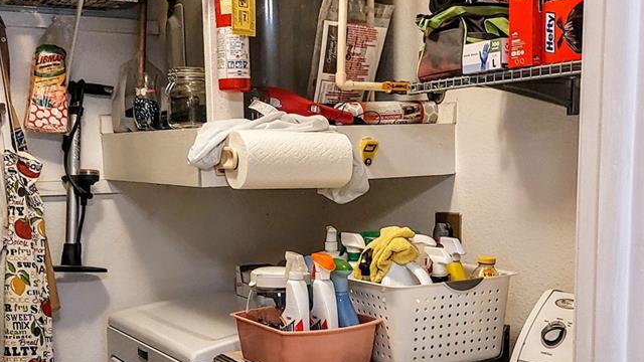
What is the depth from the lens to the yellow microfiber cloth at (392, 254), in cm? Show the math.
Opposite edges: (381, 229), (381, 281)
True span across the line of sight ≈ 12.1 cm
Span in the image = 281 − 229 = 52 px
Focal length ≈ 840 px
Distance = focal length × true span ÷ span in the image = 840 × 12.1 ÷ 52 = 195.5 cm
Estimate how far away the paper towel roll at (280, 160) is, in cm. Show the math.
Opposite edges: (222, 160), (353, 160)
True span across the line of sight ≈ 31.2 cm
Span in the image = 353 − 222 = 131 px
Distance = focal length × true span ÷ span in the image = 840 × 31.2 ÷ 131 = 200.1 cm
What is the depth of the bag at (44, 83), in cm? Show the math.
Opposite edges: (52, 19), (51, 135)
True span across the line of sight ≈ 34.1 cm
Span in the image = √((52 − 51)² + (135 − 19)²) = 116 px
Distance = focal length × true span ÷ span in the image = 840 × 34.1 ÷ 116 = 246.9 cm
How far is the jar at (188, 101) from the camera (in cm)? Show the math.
Opposite edges: (185, 66), (185, 128)
True span across the line of sight ≈ 16.4 cm
Span in the image = 128 − 66 = 62 px
Distance = focal length × true span ÷ span in the image = 840 × 16.4 ÷ 62 = 222.2 cm
